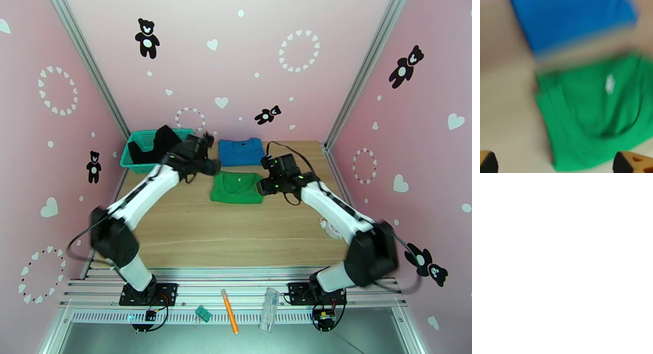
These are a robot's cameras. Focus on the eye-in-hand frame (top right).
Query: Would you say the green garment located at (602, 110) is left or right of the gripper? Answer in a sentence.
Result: For the green garment located at (602, 110), it's right.
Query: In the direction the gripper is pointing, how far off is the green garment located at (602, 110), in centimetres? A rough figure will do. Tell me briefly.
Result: 18 centimetres in the pointing direction.
